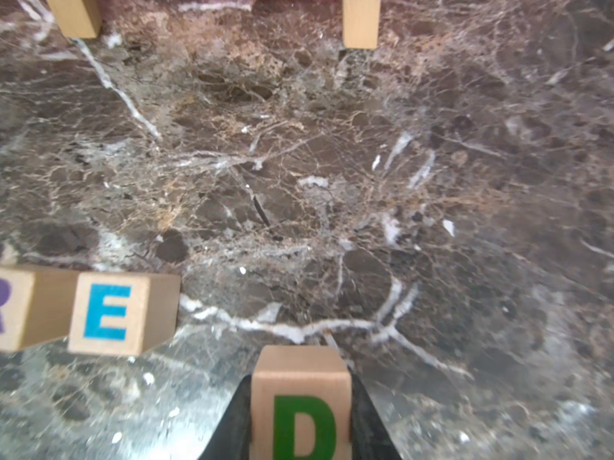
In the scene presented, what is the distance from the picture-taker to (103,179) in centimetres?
13.9

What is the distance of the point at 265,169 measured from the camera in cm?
14.3

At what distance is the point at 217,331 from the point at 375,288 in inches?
3.33

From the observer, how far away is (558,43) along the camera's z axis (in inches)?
6.20

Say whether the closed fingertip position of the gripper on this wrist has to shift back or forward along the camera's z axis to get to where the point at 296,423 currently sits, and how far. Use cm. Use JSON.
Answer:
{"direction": "back", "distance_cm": 2.4}

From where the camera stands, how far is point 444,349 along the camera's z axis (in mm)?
133

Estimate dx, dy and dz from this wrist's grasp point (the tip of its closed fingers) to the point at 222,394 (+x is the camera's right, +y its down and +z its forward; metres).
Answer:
(-0.040, 0.024, 0.033)

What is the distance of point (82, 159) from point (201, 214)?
0.07 metres

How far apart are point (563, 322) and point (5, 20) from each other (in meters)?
0.35

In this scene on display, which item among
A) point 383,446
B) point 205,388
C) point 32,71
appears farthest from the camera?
point 32,71

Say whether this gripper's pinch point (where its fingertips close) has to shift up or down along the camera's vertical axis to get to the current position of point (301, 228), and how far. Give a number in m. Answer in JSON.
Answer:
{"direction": "up", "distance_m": 0.054}

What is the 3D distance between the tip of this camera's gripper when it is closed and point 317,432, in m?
0.03

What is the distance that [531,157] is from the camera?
0.485ft

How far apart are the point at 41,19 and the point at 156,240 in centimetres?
14.5

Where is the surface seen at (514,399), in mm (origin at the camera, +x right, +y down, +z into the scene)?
(104, 79, 130)

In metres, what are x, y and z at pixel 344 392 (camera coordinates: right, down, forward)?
(0.010, 0.043, 0.071)

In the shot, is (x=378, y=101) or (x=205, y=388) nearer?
(x=205, y=388)

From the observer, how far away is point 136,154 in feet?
0.47

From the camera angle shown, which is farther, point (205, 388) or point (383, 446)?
point (205, 388)

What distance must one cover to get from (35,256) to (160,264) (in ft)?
0.22

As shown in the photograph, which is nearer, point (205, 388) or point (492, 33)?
point (205, 388)

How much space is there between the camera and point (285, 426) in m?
0.07

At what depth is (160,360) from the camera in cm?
12.8

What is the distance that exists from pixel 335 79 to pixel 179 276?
0.13 m

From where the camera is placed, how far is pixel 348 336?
0.13 metres

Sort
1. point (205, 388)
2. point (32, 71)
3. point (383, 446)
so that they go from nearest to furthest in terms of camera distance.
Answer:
point (383, 446) → point (205, 388) → point (32, 71)

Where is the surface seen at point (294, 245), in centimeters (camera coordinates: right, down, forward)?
(-0.7, 0.8, 13.8)
